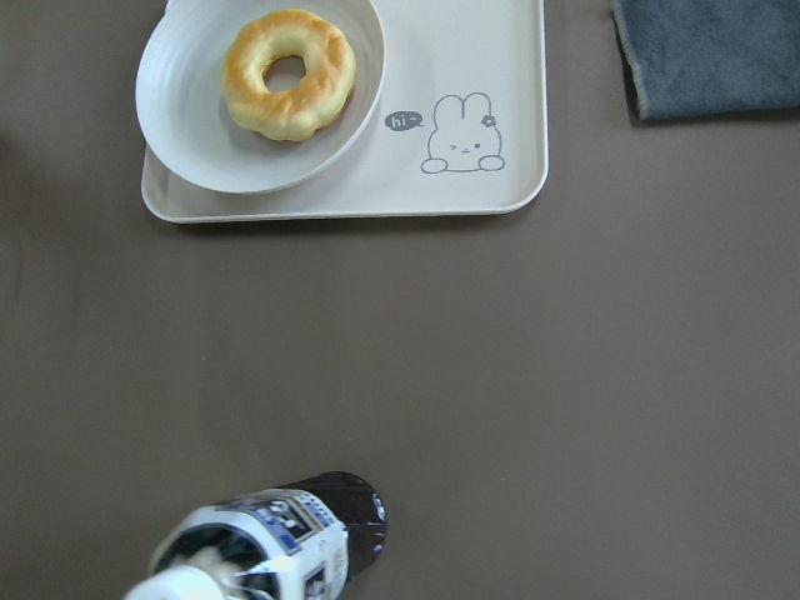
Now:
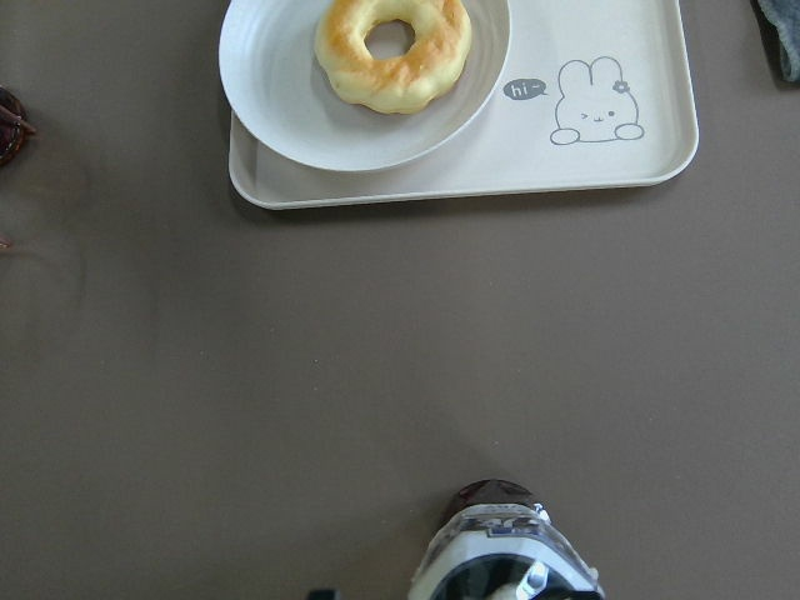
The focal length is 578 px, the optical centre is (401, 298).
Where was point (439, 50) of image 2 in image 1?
[321, 85]
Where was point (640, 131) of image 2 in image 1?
[501, 163]
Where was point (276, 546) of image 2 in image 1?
[158, 518]
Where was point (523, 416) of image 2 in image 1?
[373, 417]
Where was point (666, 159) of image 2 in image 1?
[520, 189]
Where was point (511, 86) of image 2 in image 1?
[392, 118]
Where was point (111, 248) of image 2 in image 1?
[45, 252]
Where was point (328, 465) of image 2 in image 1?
[206, 450]
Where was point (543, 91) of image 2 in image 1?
[419, 123]
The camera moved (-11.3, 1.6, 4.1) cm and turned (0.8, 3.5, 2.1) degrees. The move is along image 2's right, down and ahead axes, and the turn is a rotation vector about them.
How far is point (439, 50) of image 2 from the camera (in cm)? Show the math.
In image 1: (321, 85)
Lens distortion: small
Without the rotation = (321, 85) rotated by (-0.8, -3.5, -2.1) degrees = (277, 96)
Shift in x = 277 − 439 = -162 px
Pixels from centre = 277 − 401 = -124 px
Depth = (focal length × move right − pixels from centre × move ahead) / shift = (578 × (-11.3) − (-124) × 4.1) / (-162) = (-6531.4 − (-508.4)) / (-162) = -6023 / (-162) = 37.2 cm
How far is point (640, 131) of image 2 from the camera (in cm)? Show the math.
In image 1: (501, 163)
Lens distortion: small
Without the rotation = (501, 163) rotated by (-0.8, -3.5, -2.1) degrees = (460, 170)
Shift in x = 460 − 640 = -180 px
Pixels from centre = 460 − 401 = 59 px
Depth = (focal length × move right − pixels from centre × move ahead) / shift = (578 × (-11.3) − 59 × 4.1) / (-180) = (-6531.4 − 241.9) / (-180) = -6773.3 / (-180) = 37.6 cm
